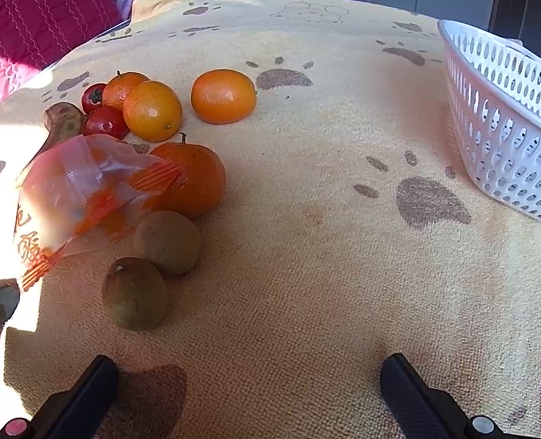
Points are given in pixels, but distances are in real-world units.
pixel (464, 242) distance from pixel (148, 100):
20 centimetres
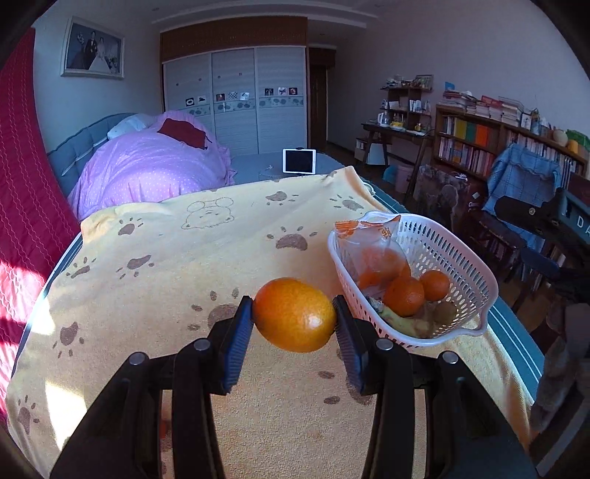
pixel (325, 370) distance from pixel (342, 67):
526 centimetres
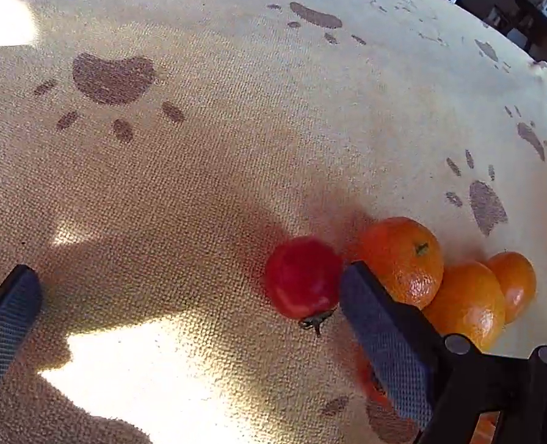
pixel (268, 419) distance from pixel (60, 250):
9 centimetres
